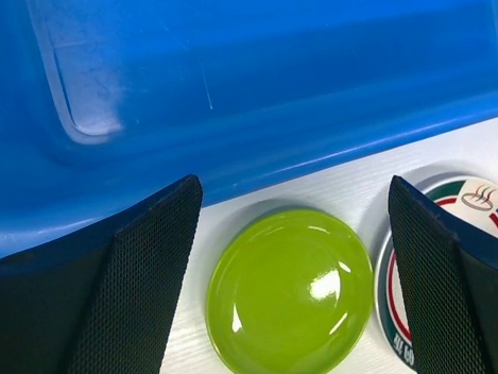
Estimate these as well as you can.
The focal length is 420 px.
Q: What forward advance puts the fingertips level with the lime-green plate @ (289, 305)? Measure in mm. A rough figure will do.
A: 33
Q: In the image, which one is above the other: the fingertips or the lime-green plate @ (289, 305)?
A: The fingertips
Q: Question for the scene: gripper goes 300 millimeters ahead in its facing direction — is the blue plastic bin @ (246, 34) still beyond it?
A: No
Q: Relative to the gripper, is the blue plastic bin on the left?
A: Yes
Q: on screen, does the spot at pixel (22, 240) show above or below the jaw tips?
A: Below
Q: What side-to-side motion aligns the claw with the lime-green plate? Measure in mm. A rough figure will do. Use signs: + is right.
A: -11
